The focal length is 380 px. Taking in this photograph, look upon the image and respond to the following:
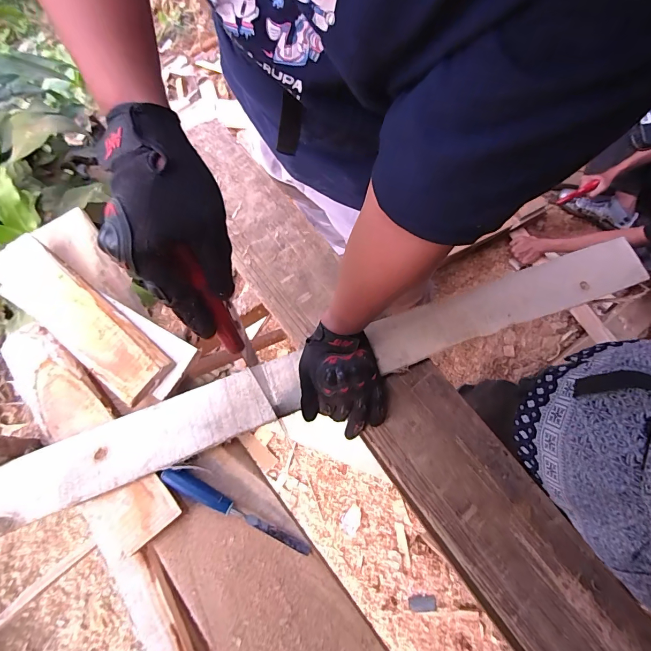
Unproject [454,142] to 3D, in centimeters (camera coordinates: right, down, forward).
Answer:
(7.9, -11.2, 22.1)

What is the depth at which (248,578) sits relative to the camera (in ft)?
1.735

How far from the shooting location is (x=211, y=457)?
571mm

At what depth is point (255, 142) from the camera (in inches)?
47.54

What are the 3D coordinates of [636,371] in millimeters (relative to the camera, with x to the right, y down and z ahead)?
(359, 52, 428)

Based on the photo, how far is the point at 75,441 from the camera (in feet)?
1.831

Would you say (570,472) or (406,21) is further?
(570,472)

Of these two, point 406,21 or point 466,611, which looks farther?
point 466,611

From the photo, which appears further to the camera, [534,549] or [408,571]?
[408,571]

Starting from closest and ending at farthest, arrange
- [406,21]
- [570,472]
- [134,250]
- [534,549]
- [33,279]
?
[406,21] < [134,250] < [570,472] < [534,549] < [33,279]

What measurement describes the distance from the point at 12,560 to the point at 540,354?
2370 millimetres

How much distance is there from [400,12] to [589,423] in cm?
47.6

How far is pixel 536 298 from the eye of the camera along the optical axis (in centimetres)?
61.3

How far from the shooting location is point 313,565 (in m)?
0.524

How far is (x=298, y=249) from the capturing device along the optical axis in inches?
25.81

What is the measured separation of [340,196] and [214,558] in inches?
20.99

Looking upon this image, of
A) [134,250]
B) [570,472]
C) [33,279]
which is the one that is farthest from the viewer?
[33,279]

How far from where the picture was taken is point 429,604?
3.575 ft

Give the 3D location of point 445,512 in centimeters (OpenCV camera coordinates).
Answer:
(16.9, 26.0, 53.9)

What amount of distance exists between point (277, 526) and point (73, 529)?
176.8 centimetres

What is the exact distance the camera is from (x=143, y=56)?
0.284 m

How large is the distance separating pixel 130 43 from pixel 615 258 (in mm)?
742

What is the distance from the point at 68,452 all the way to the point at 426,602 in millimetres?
1031
